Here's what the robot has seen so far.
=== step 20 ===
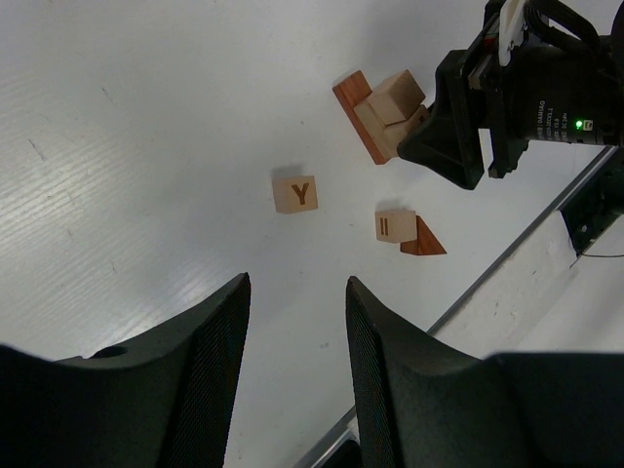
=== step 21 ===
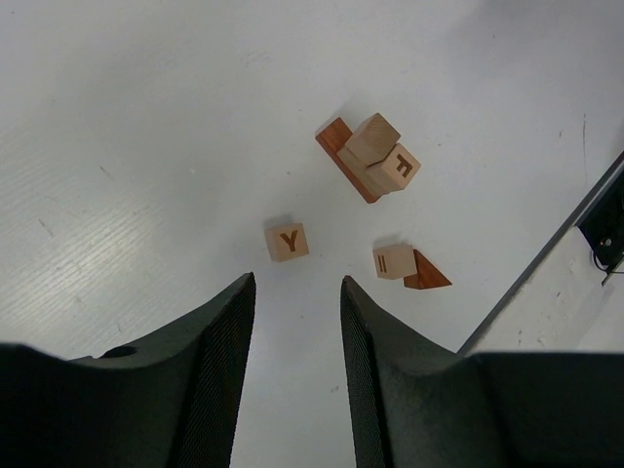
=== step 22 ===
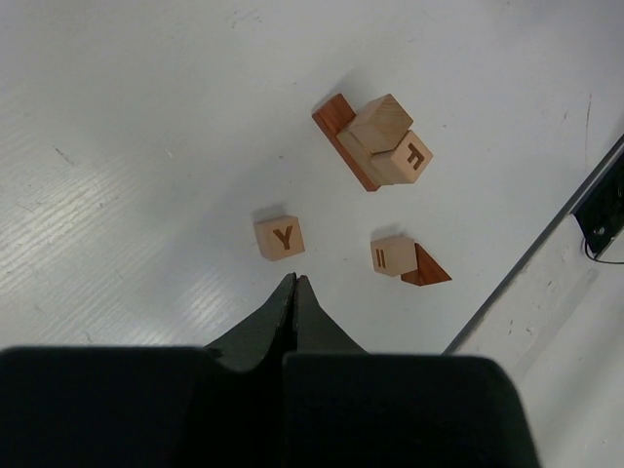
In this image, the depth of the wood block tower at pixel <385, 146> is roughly 29 cm.
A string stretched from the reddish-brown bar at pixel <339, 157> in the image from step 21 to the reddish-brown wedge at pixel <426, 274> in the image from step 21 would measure 15 cm.
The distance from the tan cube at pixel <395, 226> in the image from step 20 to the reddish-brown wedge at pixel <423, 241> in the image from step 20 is 4 cm.
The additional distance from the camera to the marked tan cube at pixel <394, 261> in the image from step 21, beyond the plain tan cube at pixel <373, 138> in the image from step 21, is 6 cm.
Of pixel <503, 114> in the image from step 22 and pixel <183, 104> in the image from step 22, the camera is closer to pixel <183, 104> in the image from step 22.
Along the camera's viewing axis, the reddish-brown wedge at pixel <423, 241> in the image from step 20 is 40 cm out.
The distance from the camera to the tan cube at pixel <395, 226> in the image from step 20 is 38 cm.
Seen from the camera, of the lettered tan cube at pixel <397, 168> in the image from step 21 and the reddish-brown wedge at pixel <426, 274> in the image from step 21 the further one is the reddish-brown wedge.
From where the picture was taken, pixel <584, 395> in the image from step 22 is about 56 cm away.
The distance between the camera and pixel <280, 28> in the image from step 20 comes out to 34 cm.
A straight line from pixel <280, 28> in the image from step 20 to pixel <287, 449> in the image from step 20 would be 41 cm long.
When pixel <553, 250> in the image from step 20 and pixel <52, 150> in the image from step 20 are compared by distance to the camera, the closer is pixel <52, 150> in the image from step 20.
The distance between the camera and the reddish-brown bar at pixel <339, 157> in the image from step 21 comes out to 38 cm.
